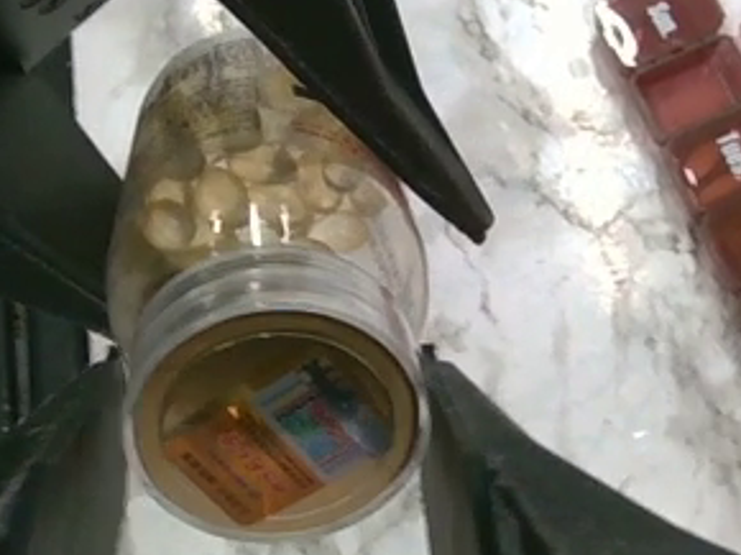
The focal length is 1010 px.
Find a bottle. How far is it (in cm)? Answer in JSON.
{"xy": [264, 257], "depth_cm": 13.0}
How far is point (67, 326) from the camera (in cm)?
41.1
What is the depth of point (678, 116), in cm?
35.5
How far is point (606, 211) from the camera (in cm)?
37.0
